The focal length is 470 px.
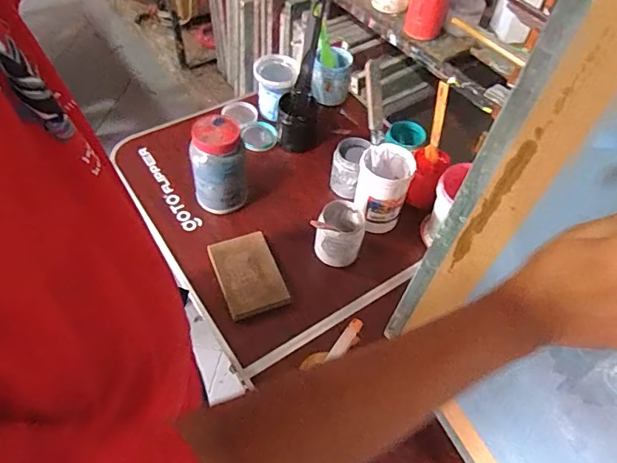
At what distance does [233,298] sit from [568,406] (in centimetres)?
51.1

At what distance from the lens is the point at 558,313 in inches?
12.57

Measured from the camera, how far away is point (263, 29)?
5.233 feet

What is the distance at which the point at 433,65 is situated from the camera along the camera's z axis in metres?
1.166

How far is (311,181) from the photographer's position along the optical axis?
97.8 centimetres

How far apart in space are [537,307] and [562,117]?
0.146 meters

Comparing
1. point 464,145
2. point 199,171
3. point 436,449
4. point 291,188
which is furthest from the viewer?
point 464,145

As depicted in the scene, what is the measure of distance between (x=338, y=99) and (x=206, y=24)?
1351mm

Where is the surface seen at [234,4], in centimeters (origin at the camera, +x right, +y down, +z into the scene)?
(-25.1, -77.3, 160.5)

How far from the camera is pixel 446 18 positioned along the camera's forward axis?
4.004ft

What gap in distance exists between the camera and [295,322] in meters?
0.790

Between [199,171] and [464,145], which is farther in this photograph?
[464,145]

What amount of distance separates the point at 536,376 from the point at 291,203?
576 millimetres

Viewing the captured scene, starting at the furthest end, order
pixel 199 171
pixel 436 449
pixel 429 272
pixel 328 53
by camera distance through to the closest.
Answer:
pixel 328 53, pixel 199 171, pixel 436 449, pixel 429 272

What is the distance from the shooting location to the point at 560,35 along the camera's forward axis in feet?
1.112

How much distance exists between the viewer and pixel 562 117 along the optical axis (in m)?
0.356

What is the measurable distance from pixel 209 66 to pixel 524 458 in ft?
6.489

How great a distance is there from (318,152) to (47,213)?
797 mm

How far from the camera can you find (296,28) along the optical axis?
1.500 metres

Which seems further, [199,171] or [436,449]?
[199,171]

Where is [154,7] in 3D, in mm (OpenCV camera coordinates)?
(-752, -1100, 2306)

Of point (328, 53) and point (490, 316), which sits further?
point (328, 53)

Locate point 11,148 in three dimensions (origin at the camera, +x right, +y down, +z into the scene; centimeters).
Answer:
(-14.8, -4.1, 23.4)
